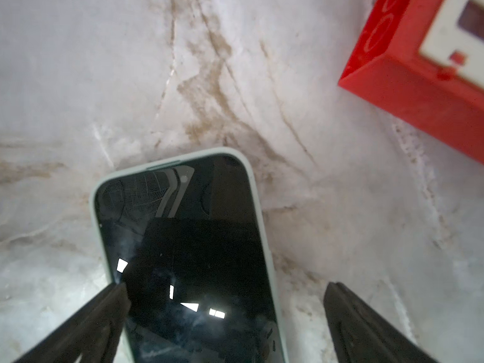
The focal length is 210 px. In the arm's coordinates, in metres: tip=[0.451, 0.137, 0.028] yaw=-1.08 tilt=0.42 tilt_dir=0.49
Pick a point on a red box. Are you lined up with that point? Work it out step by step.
Red box: at (440, 93)
Spot straight below the gripper: (228, 289)
Offset right in the image ≈ 0.073 m
Offset up in the image ≈ 0.078 m
Image right, in the arm's axes = (cos(yaw), sin(yaw)) = (cos(-1.08), sin(-1.08)) = (0.471, -0.882)
Image up, in the arm's axes = (-sin(yaw), cos(yaw)) = (0.882, 0.471)
Move = offset right × image right + offset up × image up = 0.073 × (0.471, -0.882) + 0.078 × (0.882, 0.471) = (0.103, -0.028) m
Goal = tip + move = (0.451, 0.137) + (0.103, -0.028) = (0.554, 0.109) m
Distance to move = √(0.103² + (-0.028)²) = 0.107 m
Lined up (within 0.02 m)? 0.107 ≥ 0.02, so no
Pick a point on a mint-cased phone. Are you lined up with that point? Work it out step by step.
Mint-cased phone: at (191, 263)
Spot straight below the gripper: (228, 289)
Offset right in the image ≈ -0.018 m
Offset up in the image ≈ 0.012 m
Image right, in the arm's axes = (cos(yaw), sin(yaw)) = (cos(-1.08), sin(-1.08)) = (0.471, -0.882)
Image up, in the arm's axes = (-sin(yaw), cos(yaw)) = (0.882, 0.471)
Move = offset right × image right + offset up × image up = -0.018 × (0.471, -0.882) + 0.012 × (0.882, 0.471) = (0.002, 0.022) m
Goal = tip + move = (0.451, 0.137) + (0.002, 0.022) = (0.453, 0.159) m
Distance to move = √(0.002² + 0.022²) = 0.022 m
Lined up (within 0.02 m)? 0.022 ≥ 0.02, so no
